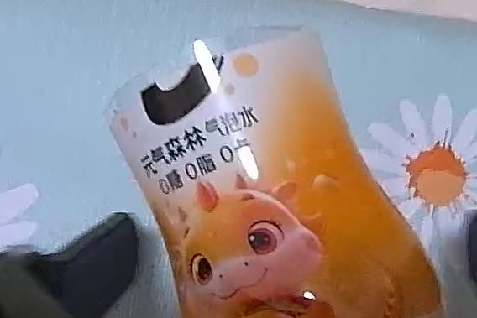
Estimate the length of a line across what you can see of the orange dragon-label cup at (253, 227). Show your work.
Real size: about 4.5 cm
Edges: (168, 257), (377, 184)
Size in pixels = sqrt((377 - 168)^2 + (257 - 184)^2) = 221 px
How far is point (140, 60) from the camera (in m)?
0.19
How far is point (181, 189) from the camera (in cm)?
12.2
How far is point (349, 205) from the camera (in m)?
0.12
